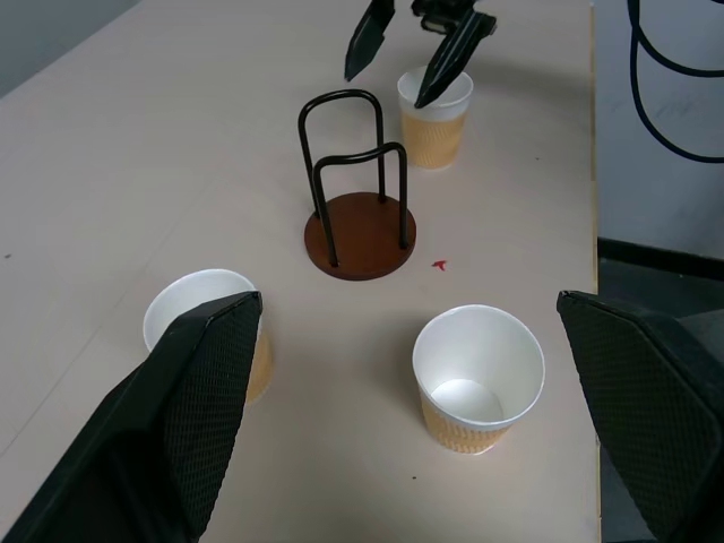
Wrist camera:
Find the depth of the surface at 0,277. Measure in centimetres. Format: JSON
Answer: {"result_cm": 42.1}
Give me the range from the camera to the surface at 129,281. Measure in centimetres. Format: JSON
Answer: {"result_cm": 40.6}
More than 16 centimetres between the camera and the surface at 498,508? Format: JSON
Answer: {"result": true}
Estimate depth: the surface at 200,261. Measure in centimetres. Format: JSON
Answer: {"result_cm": 41.1}
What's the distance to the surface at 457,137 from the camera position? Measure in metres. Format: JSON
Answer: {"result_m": 0.434}
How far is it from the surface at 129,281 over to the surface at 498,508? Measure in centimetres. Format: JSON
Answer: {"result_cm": 35.4}
